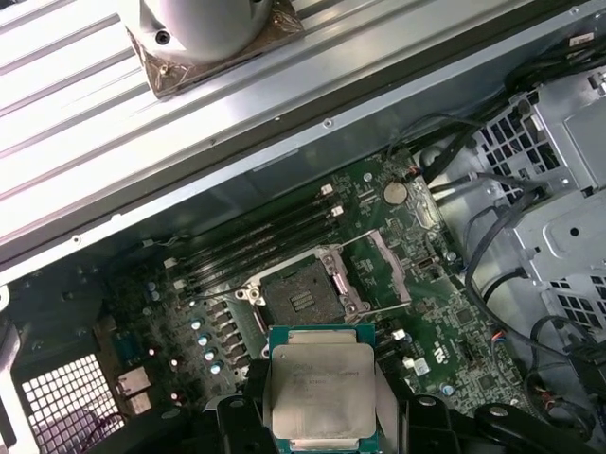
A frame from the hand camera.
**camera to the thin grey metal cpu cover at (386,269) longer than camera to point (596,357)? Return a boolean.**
True

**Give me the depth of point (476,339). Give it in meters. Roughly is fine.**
0.32 m.

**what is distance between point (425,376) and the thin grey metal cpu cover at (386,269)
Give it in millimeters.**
98 mm.

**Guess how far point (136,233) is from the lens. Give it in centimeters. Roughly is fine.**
26 cm.

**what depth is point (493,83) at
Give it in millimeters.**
289 mm.

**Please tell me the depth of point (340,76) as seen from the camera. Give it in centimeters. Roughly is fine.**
36 cm.

